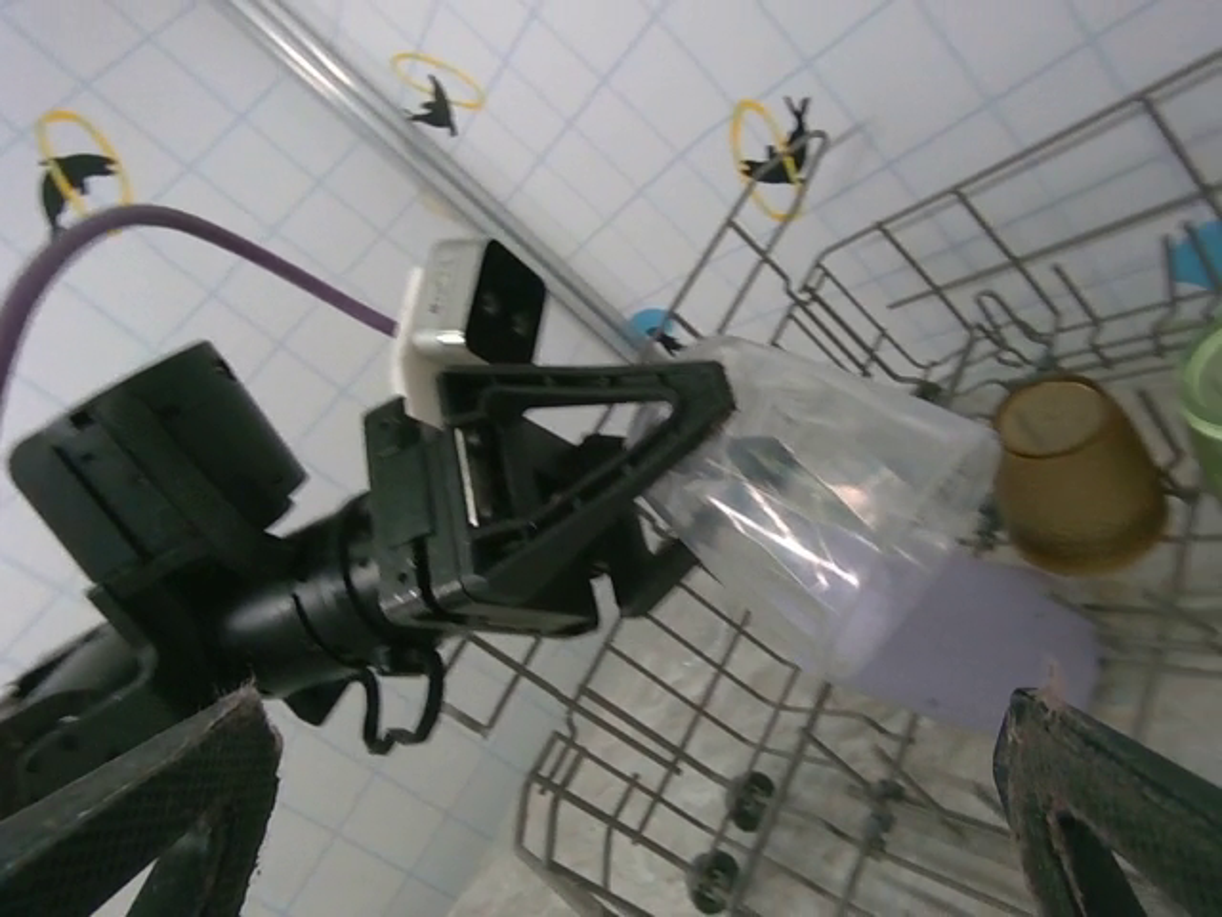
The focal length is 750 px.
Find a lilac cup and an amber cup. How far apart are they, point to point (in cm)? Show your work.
Lilac cup: pixel (974, 640), depth ≈ 31.1 cm
Amber cup: pixel (1079, 469), depth ≈ 31.7 cm
Gap across the image ≈ 8.7 cm
Depth gap = 31.7 - 31.1 = 0.6 cm
Straight-line distance = √(gap across the image² + depth gap²) = √(8.7² + 0.6²) = 8.7 cm
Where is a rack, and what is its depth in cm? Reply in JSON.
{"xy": [898, 247], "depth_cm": 55.4}
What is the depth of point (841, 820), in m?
0.416
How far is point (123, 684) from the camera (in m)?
0.240
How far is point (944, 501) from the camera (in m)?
0.177
